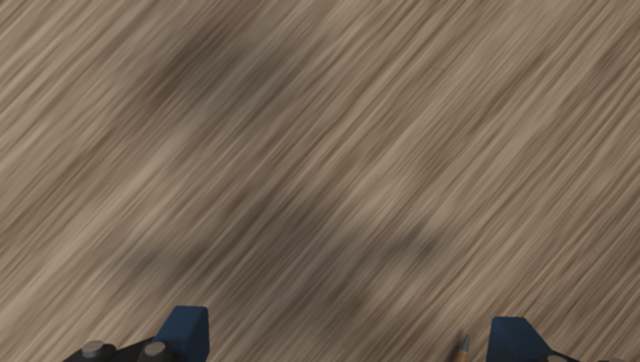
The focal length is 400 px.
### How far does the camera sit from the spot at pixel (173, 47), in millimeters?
about 166 millimeters

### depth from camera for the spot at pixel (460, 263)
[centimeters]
about 20.8 centimeters

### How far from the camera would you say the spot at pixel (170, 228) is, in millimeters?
about 174 millimeters

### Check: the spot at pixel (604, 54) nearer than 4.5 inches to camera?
no

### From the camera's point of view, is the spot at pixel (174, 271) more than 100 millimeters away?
yes

